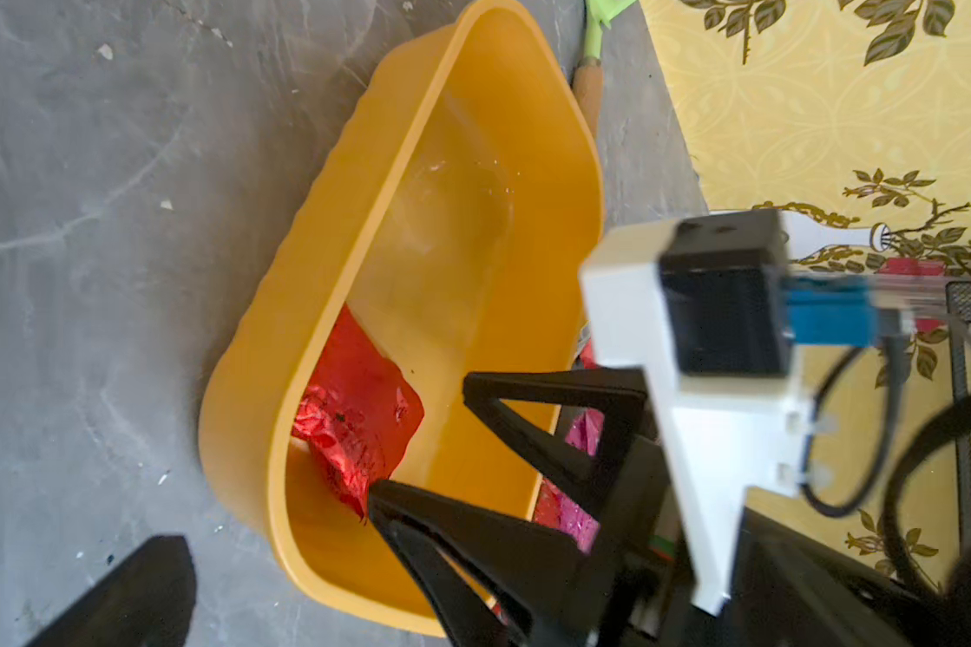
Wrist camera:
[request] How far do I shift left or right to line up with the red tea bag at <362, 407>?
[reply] Probably 1.5 in to the left.
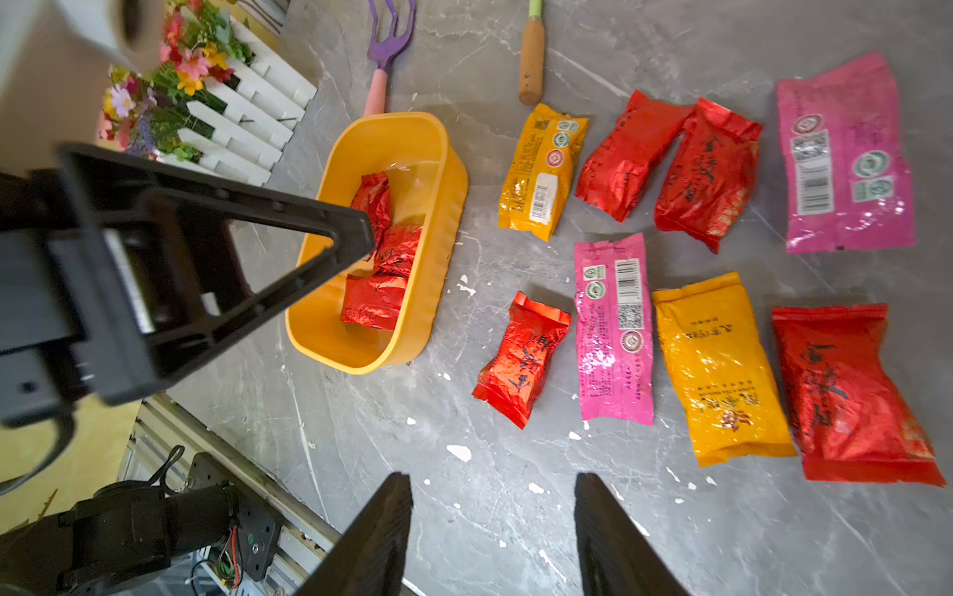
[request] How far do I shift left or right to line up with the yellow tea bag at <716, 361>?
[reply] Probably 5.8 in to the right.
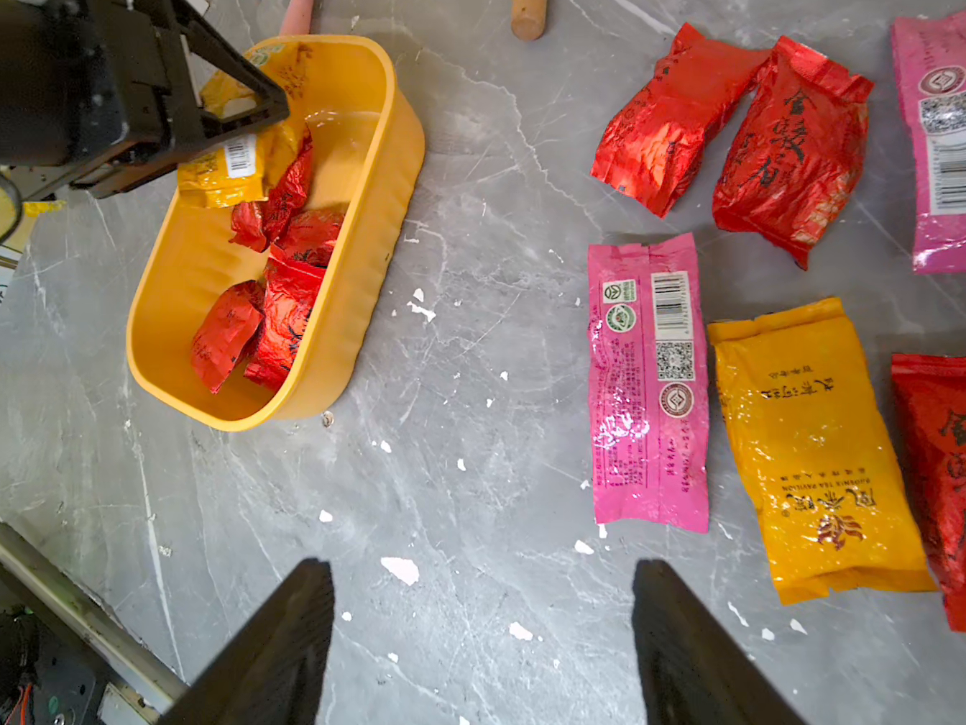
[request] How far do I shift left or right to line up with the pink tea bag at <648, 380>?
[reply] Probably 3.2 in to the right.
